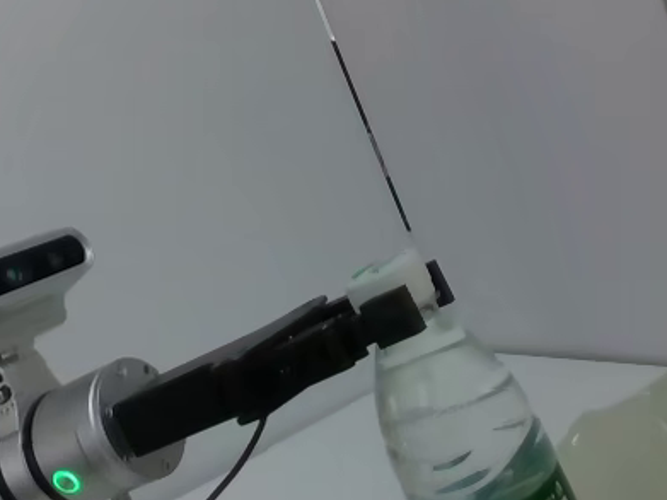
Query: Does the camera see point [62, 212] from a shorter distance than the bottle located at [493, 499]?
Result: no
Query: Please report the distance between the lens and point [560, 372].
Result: roughly 0.852 metres
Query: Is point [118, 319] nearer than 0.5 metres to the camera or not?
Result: no
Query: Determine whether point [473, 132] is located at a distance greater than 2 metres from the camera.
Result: no
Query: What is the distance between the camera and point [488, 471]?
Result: roughly 0.382 metres
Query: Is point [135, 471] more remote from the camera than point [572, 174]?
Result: no
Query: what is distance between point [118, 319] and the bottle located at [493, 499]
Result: roughly 0.585 metres
